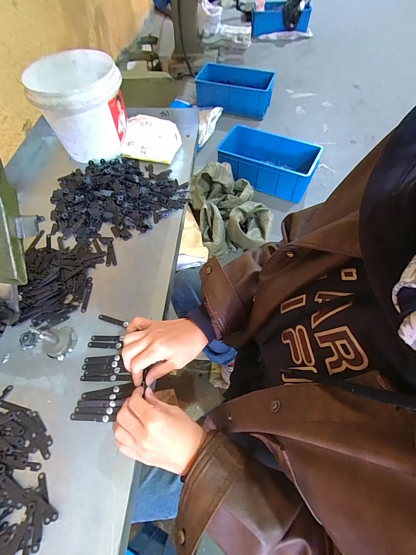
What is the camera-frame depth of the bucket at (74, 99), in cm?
57.4
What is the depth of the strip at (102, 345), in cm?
39.1
